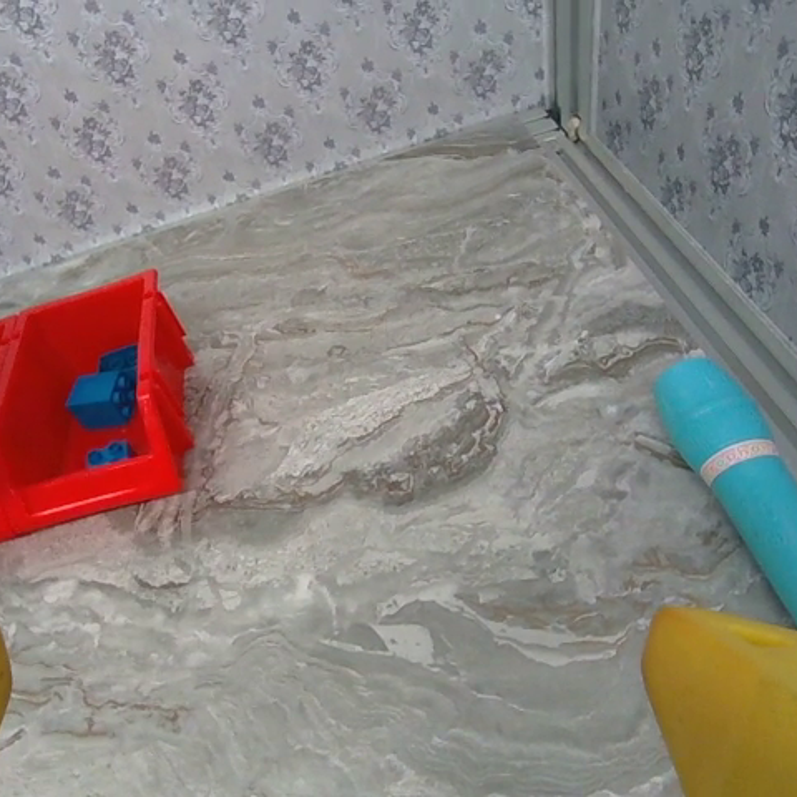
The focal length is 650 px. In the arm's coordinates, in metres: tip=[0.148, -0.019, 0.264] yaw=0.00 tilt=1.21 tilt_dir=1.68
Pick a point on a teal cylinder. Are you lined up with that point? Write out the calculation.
Teal cylinder: at (757, 482)
Going straight down, the gripper lands: below the image
Offset right in the image: about 0.157 m
Offset up in the image: about 0.144 m
Image right, in the arm's axes = (cos(yaw), sin(yaw)) = (cos(0.00), sin(0.00)) = (1.000, 0.000)
Image up, in the arm's axes = (-sin(yaw), cos(yaw)) = (0.000, 1.000)
Move = offset right * image right + offset up * image up = 0.157 * (1.000, 0.000) + 0.144 * (0.000, 1.000) = (0.157, 0.144) m
Goal = tip + move = (0.148, -0.019) + (0.157, 0.144) = (0.305, 0.125) m
Distance to move = sqrt(0.157^2 + 0.144^2) = 0.213 m
Lined up (within 0.02 m)? 0.213 >= 0.02, so no
